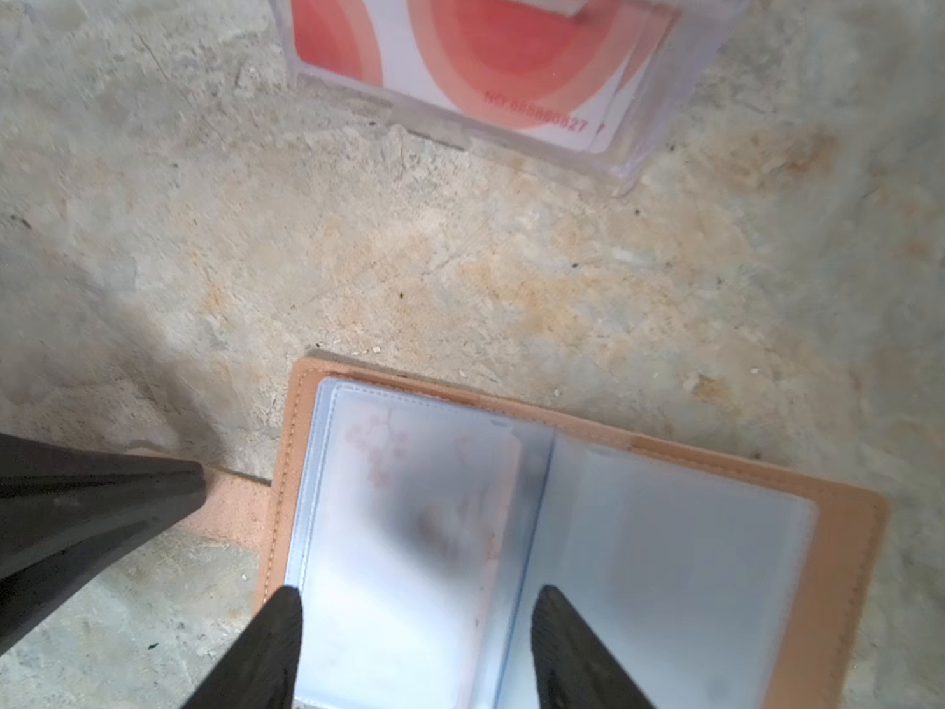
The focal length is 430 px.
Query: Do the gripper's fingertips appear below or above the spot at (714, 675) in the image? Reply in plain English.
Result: In the image, the gripper's fingertips are above the spot at (714, 675).
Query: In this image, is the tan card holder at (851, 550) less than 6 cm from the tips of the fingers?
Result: no
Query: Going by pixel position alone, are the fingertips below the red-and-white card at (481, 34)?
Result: Yes.
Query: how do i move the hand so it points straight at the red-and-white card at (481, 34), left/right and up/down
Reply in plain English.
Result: I'd say 1.5 cm right and 10.7 cm up.
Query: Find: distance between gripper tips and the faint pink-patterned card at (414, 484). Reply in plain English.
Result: Estimated at 3.8 cm.
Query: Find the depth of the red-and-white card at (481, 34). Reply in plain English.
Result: About 10.1 cm.
